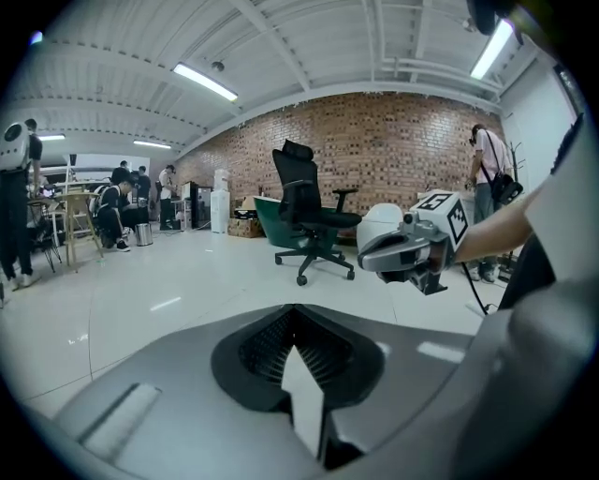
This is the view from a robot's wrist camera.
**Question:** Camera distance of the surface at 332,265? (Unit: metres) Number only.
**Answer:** 1.21

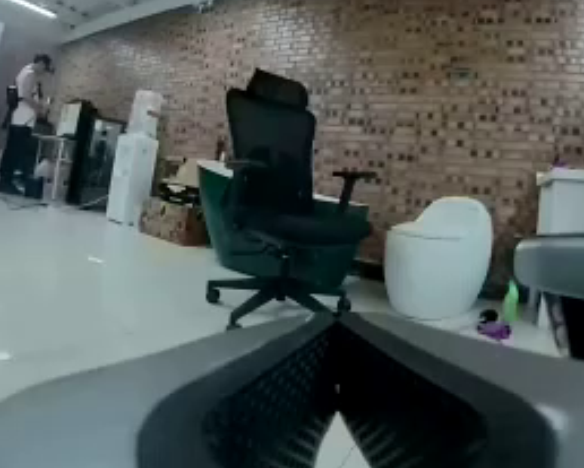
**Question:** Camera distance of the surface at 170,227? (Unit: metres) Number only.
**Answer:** 2.73

